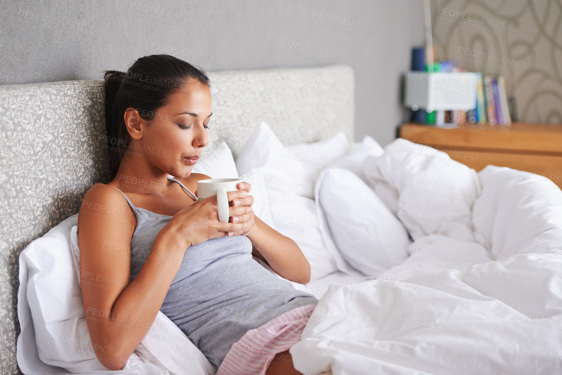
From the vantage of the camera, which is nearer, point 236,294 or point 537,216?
point 236,294

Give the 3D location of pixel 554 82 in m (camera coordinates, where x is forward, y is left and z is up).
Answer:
(3.53, -2.12, 0.81)

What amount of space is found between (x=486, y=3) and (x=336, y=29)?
189 cm

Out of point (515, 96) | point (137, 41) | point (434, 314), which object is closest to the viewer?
point (434, 314)

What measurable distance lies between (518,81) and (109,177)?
3502 mm

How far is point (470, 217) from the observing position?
1.64m

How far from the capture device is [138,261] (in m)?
0.94

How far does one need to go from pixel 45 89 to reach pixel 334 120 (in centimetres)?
160

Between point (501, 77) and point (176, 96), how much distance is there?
331 cm

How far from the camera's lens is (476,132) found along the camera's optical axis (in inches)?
130

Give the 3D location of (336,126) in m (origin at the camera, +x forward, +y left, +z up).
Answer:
(2.34, -0.28, 0.31)

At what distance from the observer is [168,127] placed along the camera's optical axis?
0.99m

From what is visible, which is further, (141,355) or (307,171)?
(307,171)

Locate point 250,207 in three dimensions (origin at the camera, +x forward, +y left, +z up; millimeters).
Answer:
(1003, 67, -44)

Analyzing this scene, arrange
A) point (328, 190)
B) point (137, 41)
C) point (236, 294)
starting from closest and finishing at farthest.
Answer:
point (236, 294)
point (137, 41)
point (328, 190)

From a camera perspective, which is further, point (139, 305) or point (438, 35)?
point (438, 35)

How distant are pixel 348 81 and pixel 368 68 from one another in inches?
21.4

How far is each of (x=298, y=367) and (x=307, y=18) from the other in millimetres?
1816

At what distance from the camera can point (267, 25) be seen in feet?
6.23

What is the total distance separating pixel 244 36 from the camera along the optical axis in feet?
5.80

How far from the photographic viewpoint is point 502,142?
3242mm

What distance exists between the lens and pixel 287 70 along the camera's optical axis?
6.28 ft

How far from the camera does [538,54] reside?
3539 millimetres
